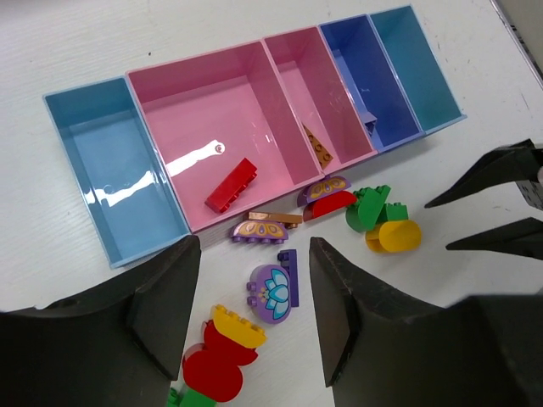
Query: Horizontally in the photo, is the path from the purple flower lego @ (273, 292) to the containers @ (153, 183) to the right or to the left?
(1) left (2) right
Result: 1
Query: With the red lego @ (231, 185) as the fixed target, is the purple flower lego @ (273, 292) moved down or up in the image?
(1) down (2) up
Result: 2
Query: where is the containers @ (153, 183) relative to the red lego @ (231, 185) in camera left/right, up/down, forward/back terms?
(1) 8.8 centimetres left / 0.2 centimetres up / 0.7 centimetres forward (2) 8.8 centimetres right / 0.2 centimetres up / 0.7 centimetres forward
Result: 1
